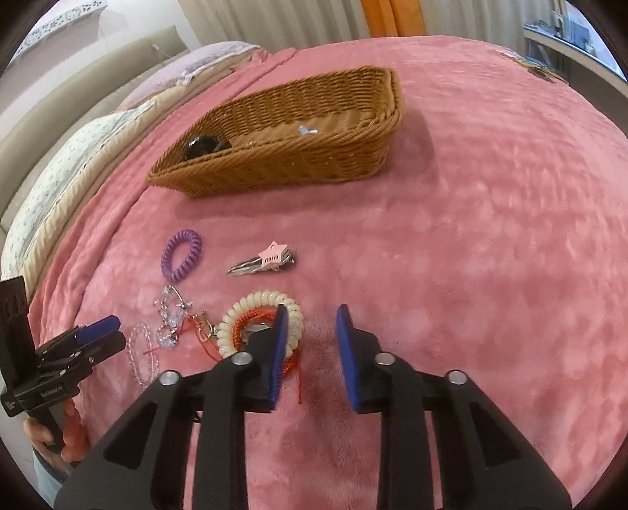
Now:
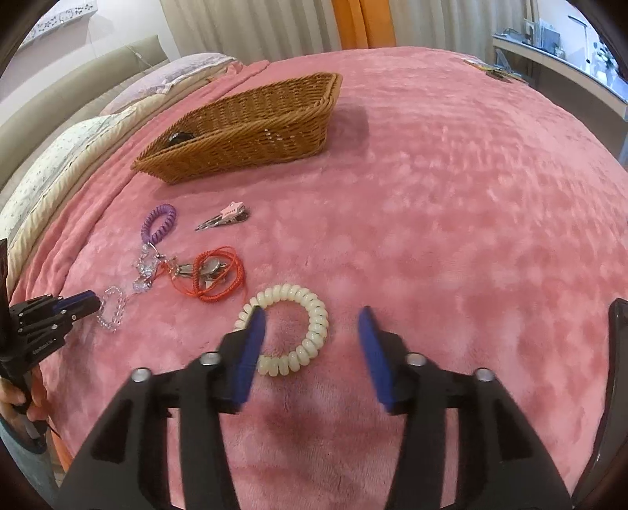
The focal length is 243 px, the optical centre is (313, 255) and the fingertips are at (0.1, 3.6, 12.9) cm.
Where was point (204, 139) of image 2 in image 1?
[233, 153]
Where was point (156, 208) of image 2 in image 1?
[177, 233]
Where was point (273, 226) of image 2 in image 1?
[330, 286]
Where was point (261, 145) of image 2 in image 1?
[307, 163]
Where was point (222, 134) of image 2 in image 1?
[257, 149]
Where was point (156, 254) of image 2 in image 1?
[180, 303]
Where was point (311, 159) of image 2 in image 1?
[369, 182]
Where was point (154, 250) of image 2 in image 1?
[178, 296]
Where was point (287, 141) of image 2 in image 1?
[343, 161]
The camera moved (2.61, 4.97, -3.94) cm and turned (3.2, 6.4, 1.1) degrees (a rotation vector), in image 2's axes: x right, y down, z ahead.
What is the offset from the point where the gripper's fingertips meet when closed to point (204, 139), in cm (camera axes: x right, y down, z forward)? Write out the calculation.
Same point in image 1: (233, 153)
Lens distortion: too large to triangulate
Estimated depth: about 20.9 cm
Right of the camera: about -11.1 cm
Down from the camera: about -11.8 cm
Offset = (right, down, depth) - fingertips = (-11.1, -11.8, 20.9) - (0.1, 3.6, 12.9) = (-11.2, -15.4, 8.0) cm
Between the fingers? no
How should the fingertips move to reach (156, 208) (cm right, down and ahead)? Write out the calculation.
Same point in image 1: (177, 233)
Lens distortion: too large to triangulate
Estimated depth: about 24.5 cm
Right of the camera: about -18.9 cm
Down from the camera: about -5.7 cm
Offset = (right, down, depth) - fingertips = (-18.9, -5.7, 24.5) - (0.1, 3.6, 12.9) = (-19.0, -9.3, 11.6) cm
Between the fingers? no
